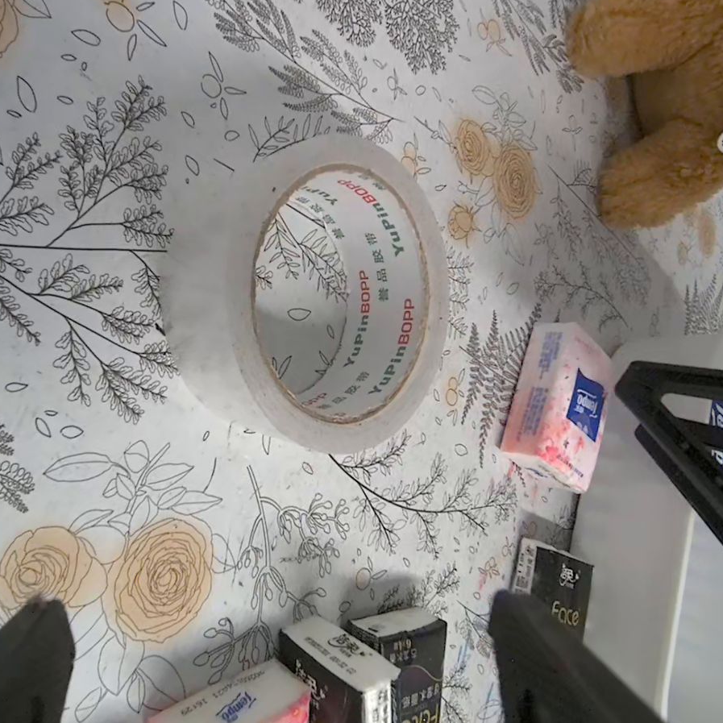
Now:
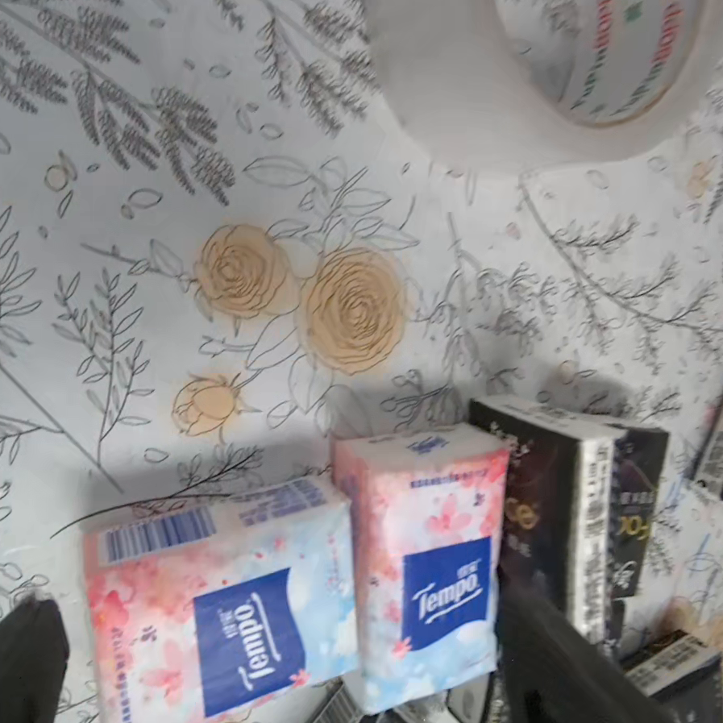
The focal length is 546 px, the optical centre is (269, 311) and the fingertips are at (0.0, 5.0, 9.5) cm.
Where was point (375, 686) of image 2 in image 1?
out of view
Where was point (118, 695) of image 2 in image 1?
out of view
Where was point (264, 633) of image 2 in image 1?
out of view
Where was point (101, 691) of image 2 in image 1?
out of view
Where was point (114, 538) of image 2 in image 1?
out of view
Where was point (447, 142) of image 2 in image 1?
[240, 413]
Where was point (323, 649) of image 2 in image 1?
out of view
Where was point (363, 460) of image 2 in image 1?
out of view
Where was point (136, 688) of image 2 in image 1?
out of view
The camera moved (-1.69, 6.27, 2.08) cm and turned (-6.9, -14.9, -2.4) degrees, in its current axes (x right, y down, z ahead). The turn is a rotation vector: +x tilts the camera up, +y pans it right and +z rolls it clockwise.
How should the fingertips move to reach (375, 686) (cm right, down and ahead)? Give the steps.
In image 1: out of view, so can't triangulate
Depth ≈ 16.6 cm
Right of the camera ≈ 3.2 cm
Down from the camera ≈ 10.7 cm
Offset = (right, down, depth) - fingertips = (3.2, 10.7, 16.6) - (0.0, 5.0, 9.5) = (3.2, 5.7, 7.1) cm
Is that point where the fingertips would close? no
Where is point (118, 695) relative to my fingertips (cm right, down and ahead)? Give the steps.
In image 1: out of view, so can't triangulate
Depth ≈ 13.8 cm
Right of the camera ≈ -3.8 cm
Down from the camera ≈ 9.1 cm
Offset = (right, down, depth) - fingertips = (-3.8, 9.1, 13.8) - (0.0, 5.0, 9.5) = (-3.8, 4.1, 4.3) cm
Is that point where the fingertips would close? no
